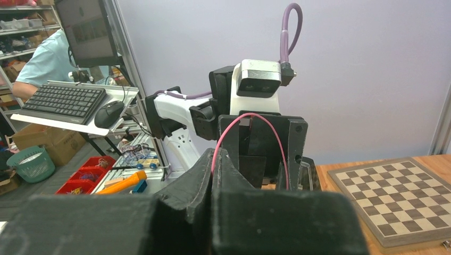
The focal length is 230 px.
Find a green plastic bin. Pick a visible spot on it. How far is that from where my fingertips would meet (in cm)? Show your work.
Where the fingertips would meet: pixel (214, 153), depth ≈ 14.9 cm
Green plastic bin: pixel (32, 163), depth ≈ 241.2 cm
Forward = object depth - fingertip depth = 241.2 - 14.9 = 226.3 cm
Right of the fingertips ≈ -203.5 cm
Down from the fingertips ≈ 37.9 cm
Distance = √(forward² + right² + down²) = √(226.3² + (-203.5)² + 37.9²) = 306.7 cm
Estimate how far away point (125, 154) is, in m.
1.087
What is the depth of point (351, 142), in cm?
83.5
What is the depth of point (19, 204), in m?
2.224
